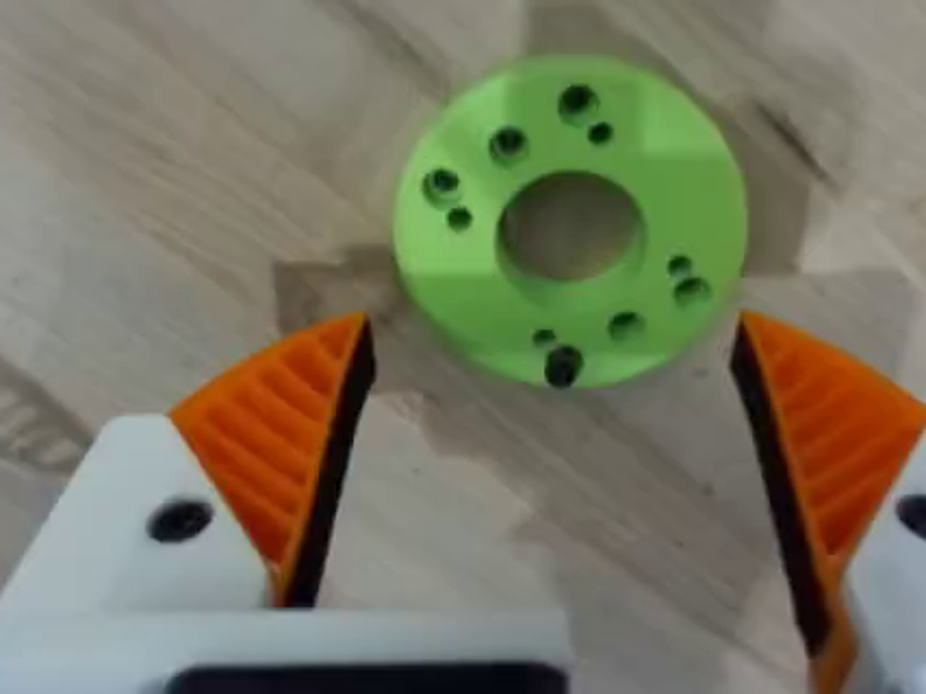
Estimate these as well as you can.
1. Is the breadth of the lime-green disc smaller than 20 centimetres?
A: Yes B: No
A
2. Checking: how far is the lime-green disc from my camera right now?
A: 39 centimetres B: 19 centimetres
B
